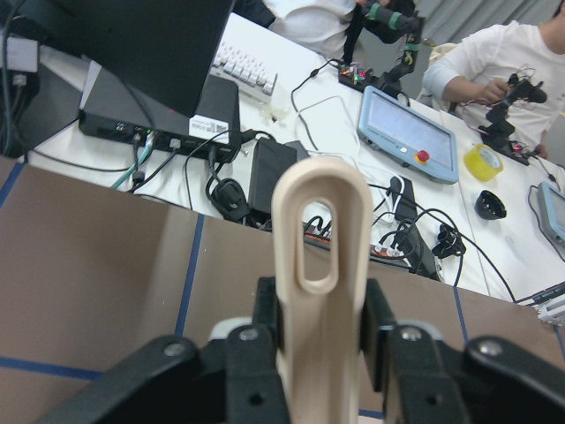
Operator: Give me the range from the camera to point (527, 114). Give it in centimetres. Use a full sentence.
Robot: Point (527, 114) sits 131.3cm from the camera.
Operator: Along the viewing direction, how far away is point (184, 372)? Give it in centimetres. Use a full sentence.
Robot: The camera is separated from point (184, 372) by 9.9cm.
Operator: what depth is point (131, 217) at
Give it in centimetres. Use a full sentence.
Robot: The distance from the camera to point (131, 217) is 55.7cm.
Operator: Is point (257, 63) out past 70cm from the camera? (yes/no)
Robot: yes
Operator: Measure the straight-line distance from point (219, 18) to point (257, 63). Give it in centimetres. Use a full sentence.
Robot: Taking depth into account, point (219, 18) and point (257, 63) are 47.1cm apart.
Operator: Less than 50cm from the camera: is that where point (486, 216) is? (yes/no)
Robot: no
